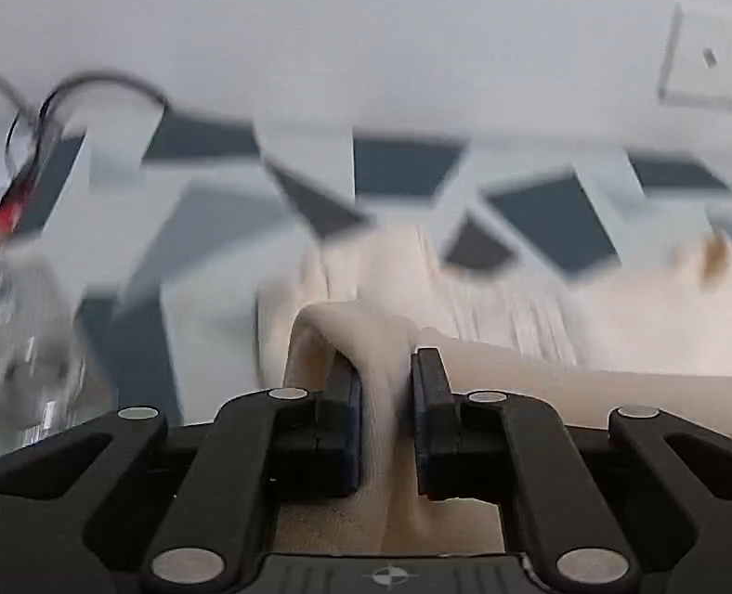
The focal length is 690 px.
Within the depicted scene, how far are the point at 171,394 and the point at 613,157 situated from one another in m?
0.46

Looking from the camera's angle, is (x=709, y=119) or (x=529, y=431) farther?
(x=709, y=119)

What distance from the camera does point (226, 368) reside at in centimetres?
39.6

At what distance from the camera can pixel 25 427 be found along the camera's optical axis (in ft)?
1.12

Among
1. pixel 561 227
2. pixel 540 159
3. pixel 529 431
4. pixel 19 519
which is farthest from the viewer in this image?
pixel 540 159

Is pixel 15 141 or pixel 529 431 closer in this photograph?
pixel 529 431

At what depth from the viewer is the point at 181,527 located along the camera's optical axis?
0.235 feet

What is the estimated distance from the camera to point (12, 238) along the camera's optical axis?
19.20 inches

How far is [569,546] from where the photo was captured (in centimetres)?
6.8

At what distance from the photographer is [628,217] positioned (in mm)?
545

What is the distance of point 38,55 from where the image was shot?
1.907 ft

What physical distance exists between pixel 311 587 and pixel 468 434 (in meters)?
0.05

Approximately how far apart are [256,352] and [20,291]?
0.17 m

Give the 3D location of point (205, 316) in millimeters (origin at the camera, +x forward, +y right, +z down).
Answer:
(431, -101, 14)

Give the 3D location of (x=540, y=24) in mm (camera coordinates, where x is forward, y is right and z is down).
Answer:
(561, 153, -237)

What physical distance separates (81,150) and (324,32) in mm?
240

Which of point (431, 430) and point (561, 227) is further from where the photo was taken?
point (561, 227)

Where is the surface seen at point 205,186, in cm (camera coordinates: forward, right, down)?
(54.4, -13.0, -8.8)

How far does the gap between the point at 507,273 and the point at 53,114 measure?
442 millimetres

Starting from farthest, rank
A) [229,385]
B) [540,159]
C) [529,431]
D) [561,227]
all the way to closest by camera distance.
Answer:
[540,159] > [561,227] > [229,385] > [529,431]

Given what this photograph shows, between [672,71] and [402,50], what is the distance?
0.26 metres

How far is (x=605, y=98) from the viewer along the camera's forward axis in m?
0.60

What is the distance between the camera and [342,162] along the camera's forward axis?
0.58 m
